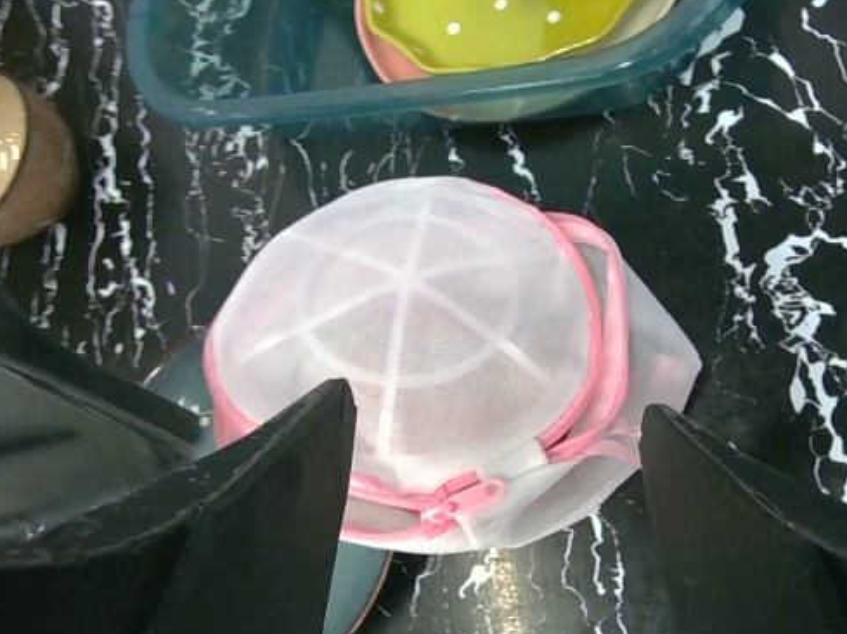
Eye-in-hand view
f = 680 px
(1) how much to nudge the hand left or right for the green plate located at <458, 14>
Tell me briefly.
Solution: From here, 0.8in to the left.
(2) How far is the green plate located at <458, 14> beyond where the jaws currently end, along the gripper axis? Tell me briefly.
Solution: 12.4in along the approach axis.
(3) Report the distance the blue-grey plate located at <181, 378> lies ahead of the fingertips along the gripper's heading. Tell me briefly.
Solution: 6.7in from the fingertips.
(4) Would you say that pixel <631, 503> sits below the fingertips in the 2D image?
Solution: Yes.
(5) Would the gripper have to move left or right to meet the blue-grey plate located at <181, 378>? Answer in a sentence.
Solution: It's left for the blue-grey plate located at <181, 378>.
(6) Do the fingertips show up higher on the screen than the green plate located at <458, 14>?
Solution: No.
